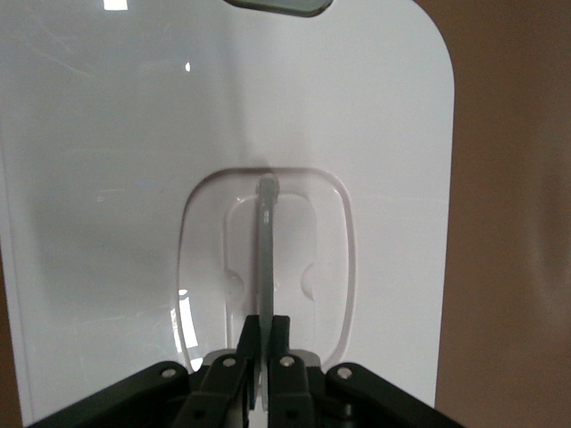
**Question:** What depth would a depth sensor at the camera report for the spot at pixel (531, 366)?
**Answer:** about 46.9 cm

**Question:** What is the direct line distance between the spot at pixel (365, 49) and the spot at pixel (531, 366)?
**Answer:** about 50.4 cm

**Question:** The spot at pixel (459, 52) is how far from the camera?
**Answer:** about 40.4 cm

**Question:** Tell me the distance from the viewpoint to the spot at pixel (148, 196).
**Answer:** about 17.4 cm

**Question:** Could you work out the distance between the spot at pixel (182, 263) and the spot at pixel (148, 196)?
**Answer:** about 3.8 cm

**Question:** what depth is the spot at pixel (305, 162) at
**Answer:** about 18.6 cm

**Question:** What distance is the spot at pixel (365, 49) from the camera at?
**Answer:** about 18.0 cm

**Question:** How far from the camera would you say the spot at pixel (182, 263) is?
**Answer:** about 18.1 cm

